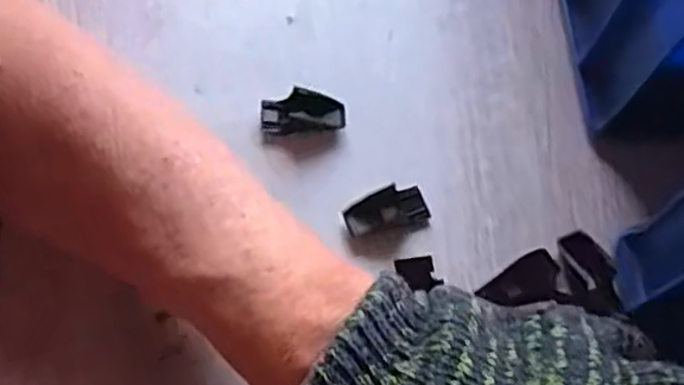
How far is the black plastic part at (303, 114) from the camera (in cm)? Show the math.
Edges: (260, 115), (344, 106)
Real span ≈ 4.2 cm
Span in the image = √((344 - 260)² + (115 - 106)²) = 84 px
Focal length ≈ 740 px
Distance from the camera = focal length × real span / span in the image = 740 × 4.2 / 84 = 37.0 cm
